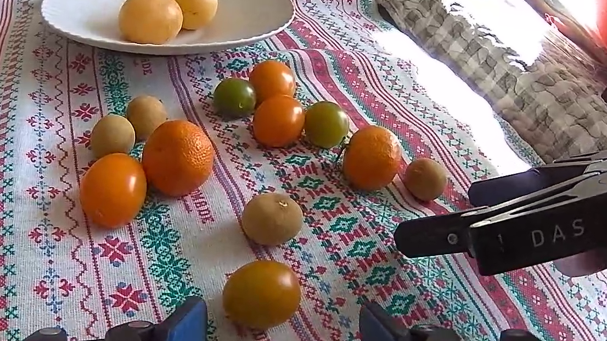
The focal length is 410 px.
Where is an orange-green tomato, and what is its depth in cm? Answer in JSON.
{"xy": [263, 294], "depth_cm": 15.6}
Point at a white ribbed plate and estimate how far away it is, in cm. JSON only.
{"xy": [80, 7], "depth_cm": 28.2}
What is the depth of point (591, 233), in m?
0.108
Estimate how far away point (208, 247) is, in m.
0.192
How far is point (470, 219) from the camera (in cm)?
15.2
